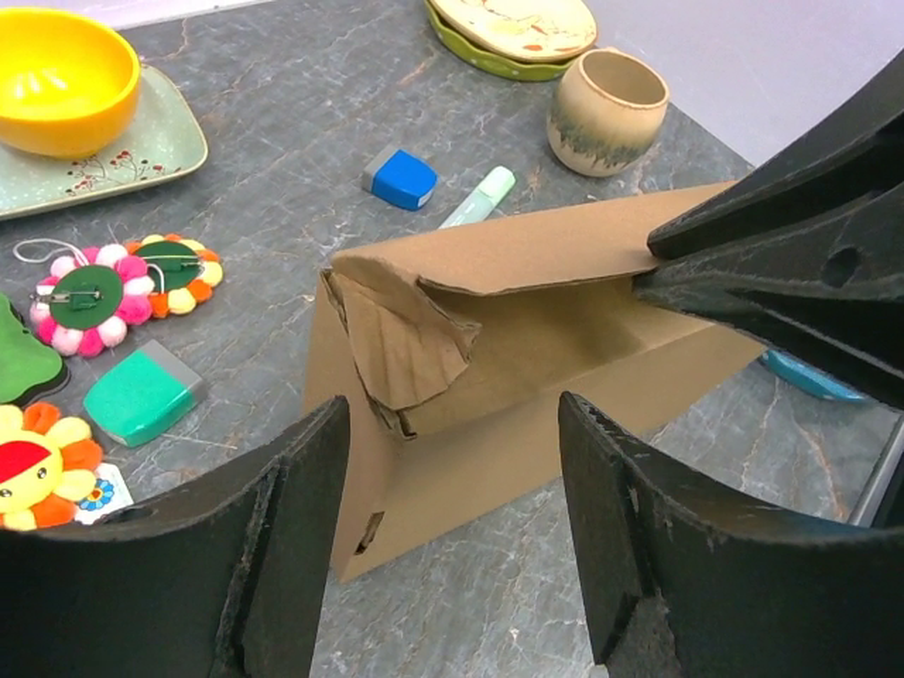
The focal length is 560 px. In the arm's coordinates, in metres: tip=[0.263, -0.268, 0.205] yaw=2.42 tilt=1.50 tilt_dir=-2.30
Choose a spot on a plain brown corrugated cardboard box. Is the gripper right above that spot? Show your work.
Plain brown corrugated cardboard box: at (454, 332)
Going straight down, the gripper lands at: (448, 422)
Offset right in the image ≈ -0.001 m
Offset up in the image ≈ 0.021 m
Image right, in the arm's axes = (cos(yaw), sin(yaw)) = (cos(2.42), sin(2.42)) = (-0.751, 0.661)
Image up, in the arm's axes = (-sin(yaw), cos(yaw)) = (-0.661, -0.751)
Move = offset right * image right + offset up * image up = -0.001 * (-0.751, 0.661) + 0.021 * (-0.661, -0.751) = (-0.013, -0.016) m
New position = tip + move = (0.263, -0.268) + (-0.013, -0.016) = (0.250, -0.284) m
Distance to move = sqrt((-0.013)^2 + (-0.016)^2) = 0.021 m
Lined up (within 0.02 m)? 0.021 >= 0.02, so no
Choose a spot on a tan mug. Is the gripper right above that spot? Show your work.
Tan mug: at (610, 102)
Going straight down, the gripper lands at: (448, 422)
Offset right in the image ≈ 0.150 m
Offset up in the image ≈ 0.356 m
Image right, in the arm's axes = (cos(yaw), sin(yaw)) = (cos(2.42), sin(2.42)) = (-0.751, 0.661)
Image up, in the arm's axes = (-sin(yaw), cos(yaw)) = (-0.661, -0.751)
Move = offset right * image right + offset up * image up = 0.150 * (-0.751, 0.661) + 0.356 * (-0.661, -0.751) = (-0.348, -0.168) m
New position = tip + move = (0.263, -0.268) + (-0.348, -0.168) = (-0.085, -0.436) m
Distance to move = sqrt((-0.348)^2 + (-0.168)^2) = 0.386 m
Lined up (within 0.02 m)? 0.386 >= 0.02, so no
